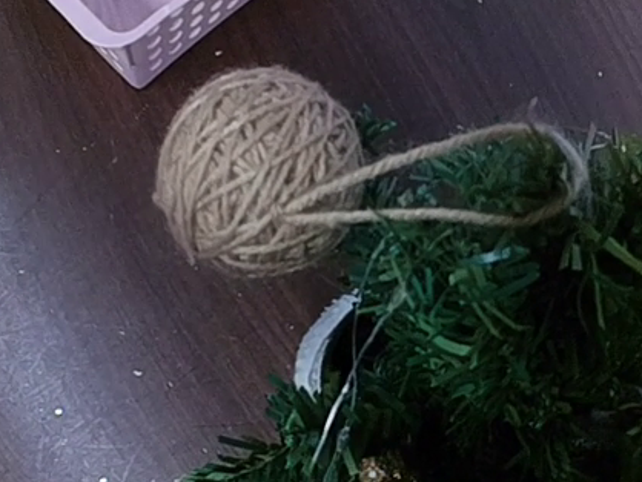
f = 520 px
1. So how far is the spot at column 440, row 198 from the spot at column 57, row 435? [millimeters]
I'd say 271 mm.
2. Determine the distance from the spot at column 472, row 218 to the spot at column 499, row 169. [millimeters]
~12 mm
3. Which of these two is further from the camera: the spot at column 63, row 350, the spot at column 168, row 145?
The spot at column 63, row 350 lies farther out.
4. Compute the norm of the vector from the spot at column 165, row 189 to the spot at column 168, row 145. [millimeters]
My estimate is 11 mm.
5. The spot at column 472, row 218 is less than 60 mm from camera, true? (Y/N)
N
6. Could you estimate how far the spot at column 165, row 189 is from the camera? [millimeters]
I'd say 124 mm.
